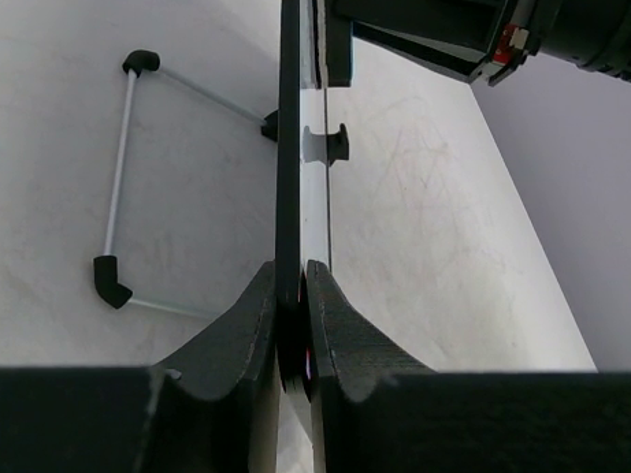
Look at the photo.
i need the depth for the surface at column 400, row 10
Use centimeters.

26.6

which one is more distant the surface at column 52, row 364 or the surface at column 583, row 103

surface at column 583, row 103

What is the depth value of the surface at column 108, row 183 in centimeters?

27.5

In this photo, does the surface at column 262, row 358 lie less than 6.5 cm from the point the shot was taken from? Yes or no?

no

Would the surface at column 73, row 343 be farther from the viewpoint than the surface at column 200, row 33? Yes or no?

no

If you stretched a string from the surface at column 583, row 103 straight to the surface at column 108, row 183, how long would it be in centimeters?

71.5

